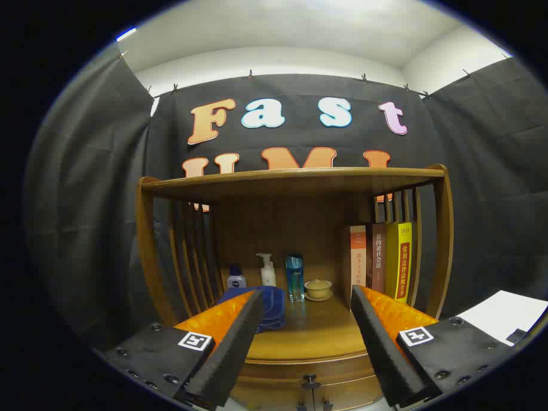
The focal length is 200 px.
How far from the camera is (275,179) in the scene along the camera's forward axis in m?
0.298

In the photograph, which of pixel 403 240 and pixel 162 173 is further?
pixel 162 173

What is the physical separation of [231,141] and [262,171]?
838 millimetres

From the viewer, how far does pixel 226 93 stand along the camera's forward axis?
101.1 cm

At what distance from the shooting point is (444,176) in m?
0.253

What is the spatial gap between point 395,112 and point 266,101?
808 mm

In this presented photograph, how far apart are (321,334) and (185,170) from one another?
3.535 ft

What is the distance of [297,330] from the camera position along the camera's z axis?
37.3 cm

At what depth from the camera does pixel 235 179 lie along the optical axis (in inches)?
11.13

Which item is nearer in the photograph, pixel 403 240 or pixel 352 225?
pixel 403 240

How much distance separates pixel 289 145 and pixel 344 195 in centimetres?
52.9

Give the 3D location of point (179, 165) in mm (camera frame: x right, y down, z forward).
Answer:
(-555, -267, 1025)

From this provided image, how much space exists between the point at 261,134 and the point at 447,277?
104.6cm

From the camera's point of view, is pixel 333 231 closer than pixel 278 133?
Yes

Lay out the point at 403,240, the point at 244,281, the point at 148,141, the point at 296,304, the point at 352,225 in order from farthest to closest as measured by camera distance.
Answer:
the point at 148,141 > the point at 244,281 > the point at 296,304 > the point at 352,225 > the point at 403,240

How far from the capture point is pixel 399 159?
0.917 meters

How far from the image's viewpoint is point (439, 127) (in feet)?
2.806

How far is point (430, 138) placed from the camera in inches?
34.85

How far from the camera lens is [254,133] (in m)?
0.998

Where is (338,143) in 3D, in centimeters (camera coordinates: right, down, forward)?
(33.7, -38.7, 95.8)

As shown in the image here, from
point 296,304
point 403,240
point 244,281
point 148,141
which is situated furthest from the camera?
point 148,141

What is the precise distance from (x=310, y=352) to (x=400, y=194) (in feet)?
1.647

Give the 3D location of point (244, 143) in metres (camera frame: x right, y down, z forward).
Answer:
(-0.166, -0.383, 1.002)
